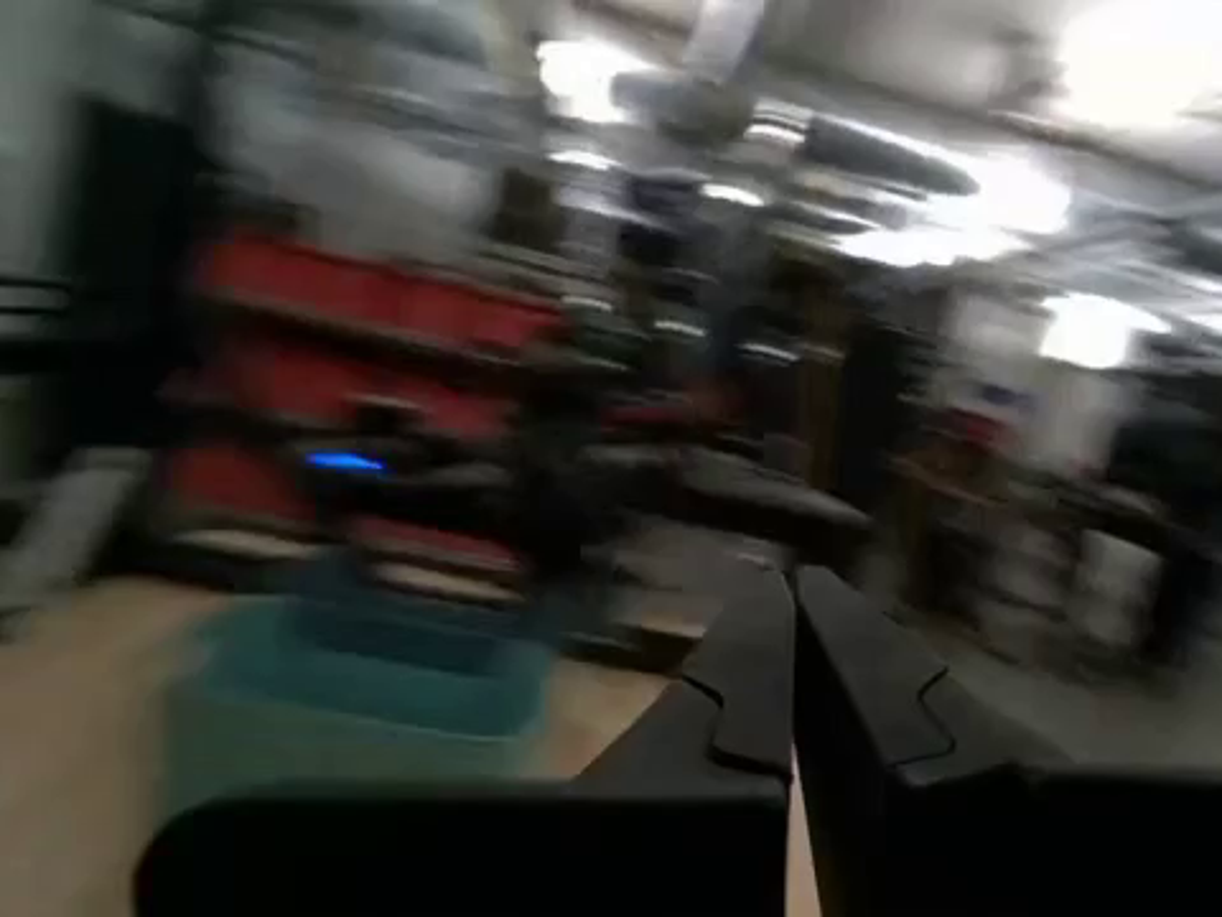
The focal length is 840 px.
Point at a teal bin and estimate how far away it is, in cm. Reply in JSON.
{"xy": [372, 691], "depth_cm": 53.7}
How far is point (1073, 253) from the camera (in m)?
4.232
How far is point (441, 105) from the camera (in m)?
3.930
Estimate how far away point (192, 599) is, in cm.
69.3
